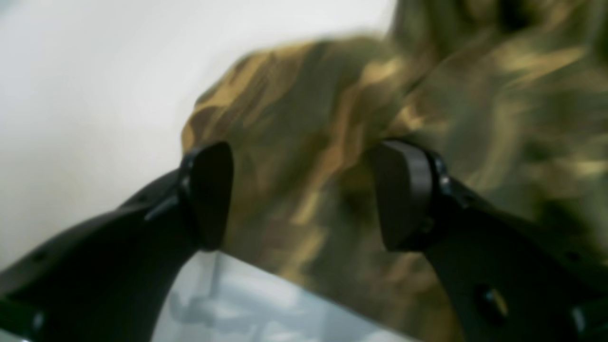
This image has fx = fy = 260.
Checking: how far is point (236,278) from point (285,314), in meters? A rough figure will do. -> 0.03 meters or so.
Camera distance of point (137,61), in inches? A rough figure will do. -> 5 inches, roughly.
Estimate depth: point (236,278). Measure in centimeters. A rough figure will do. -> Depth: 13 centimeters.
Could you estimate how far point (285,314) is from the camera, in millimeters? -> I'd say 130 millimeters.
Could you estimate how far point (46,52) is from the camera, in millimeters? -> It's 115 millimeters away.
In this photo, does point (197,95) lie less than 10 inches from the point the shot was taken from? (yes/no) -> Yes
